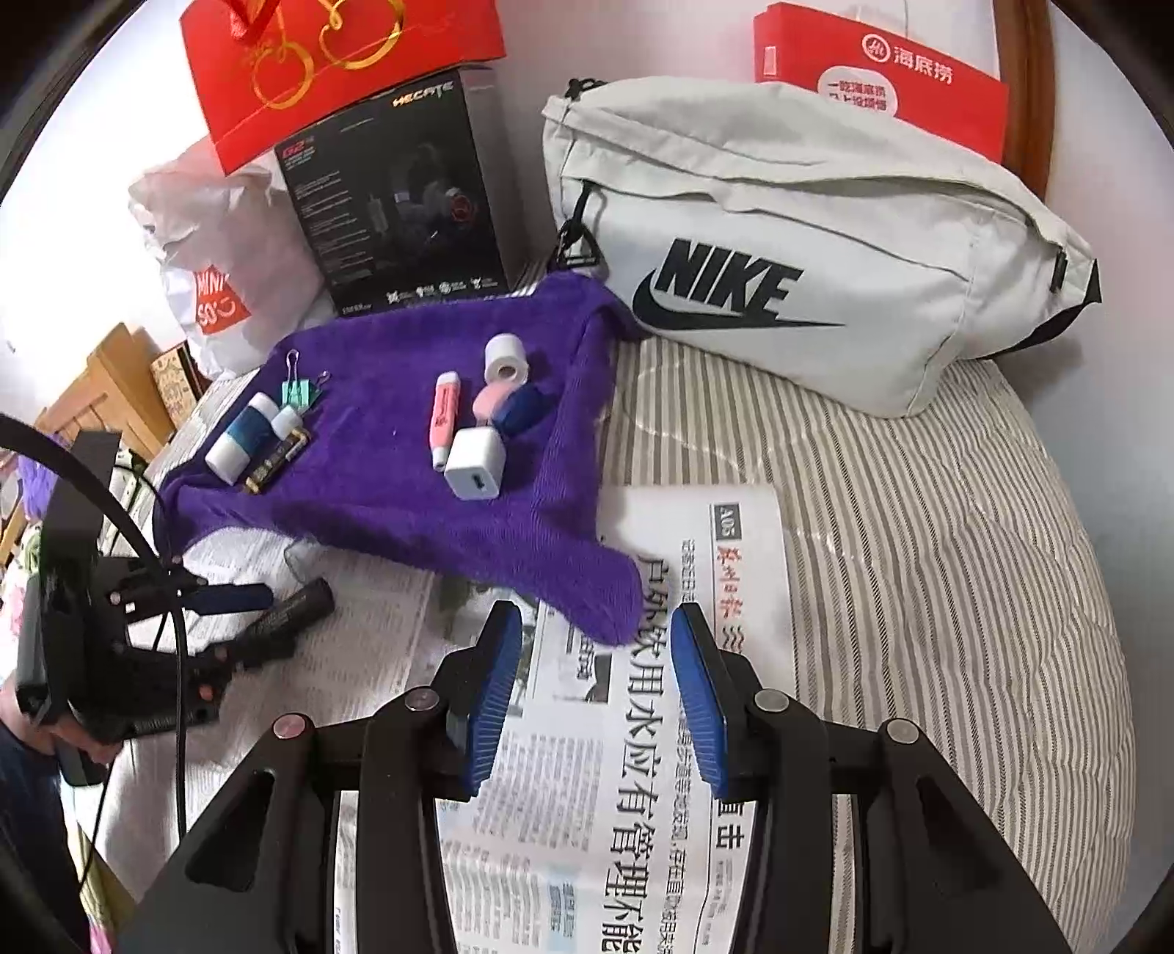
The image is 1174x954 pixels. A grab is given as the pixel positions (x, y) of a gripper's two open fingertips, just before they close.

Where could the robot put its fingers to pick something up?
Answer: [[446, 498], [514, 448]]

